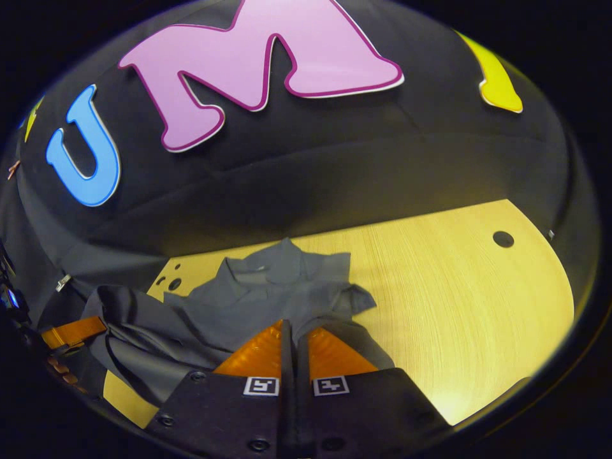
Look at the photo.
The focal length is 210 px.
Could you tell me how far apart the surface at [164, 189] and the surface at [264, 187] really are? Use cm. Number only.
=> 19.7
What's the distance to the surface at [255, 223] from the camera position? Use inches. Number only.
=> 16.3
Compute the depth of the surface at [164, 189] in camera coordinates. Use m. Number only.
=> 0.311
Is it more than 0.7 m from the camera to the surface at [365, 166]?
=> No.
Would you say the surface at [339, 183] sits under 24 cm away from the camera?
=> No.
